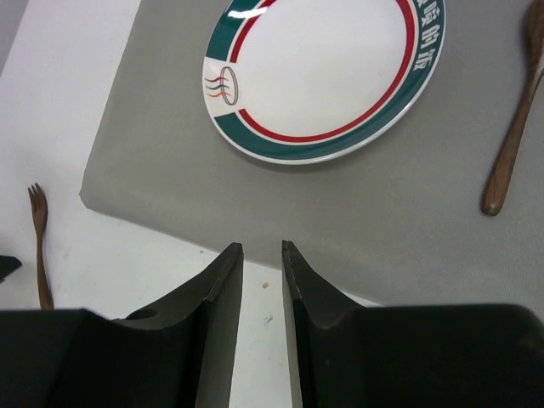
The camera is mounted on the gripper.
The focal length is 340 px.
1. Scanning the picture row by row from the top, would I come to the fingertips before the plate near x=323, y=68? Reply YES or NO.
NO.
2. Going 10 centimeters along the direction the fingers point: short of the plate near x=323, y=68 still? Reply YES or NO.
YES
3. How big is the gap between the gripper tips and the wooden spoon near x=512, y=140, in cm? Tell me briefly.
18.3 centimeters from the fingertips.
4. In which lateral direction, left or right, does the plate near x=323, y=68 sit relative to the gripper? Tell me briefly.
Right, as far as I can tell.
